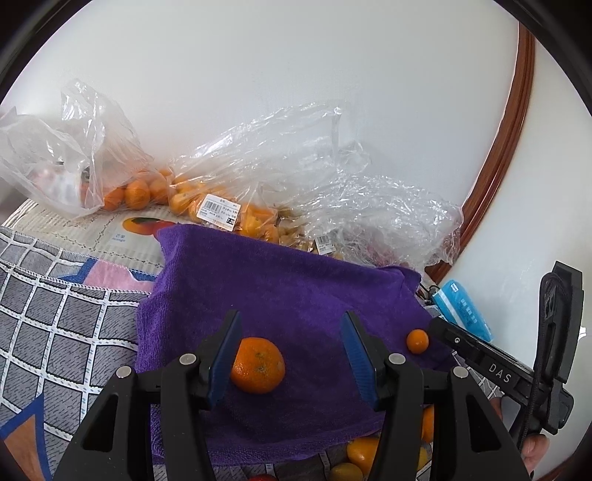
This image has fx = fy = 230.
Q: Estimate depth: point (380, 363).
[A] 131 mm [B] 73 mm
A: [B] 73 mm
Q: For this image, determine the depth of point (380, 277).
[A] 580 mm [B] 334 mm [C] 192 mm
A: [B] 334 mm
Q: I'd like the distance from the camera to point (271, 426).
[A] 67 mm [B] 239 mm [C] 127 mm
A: [C] 127 mm
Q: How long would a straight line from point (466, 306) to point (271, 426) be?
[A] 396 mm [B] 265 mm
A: [A] 396 mm
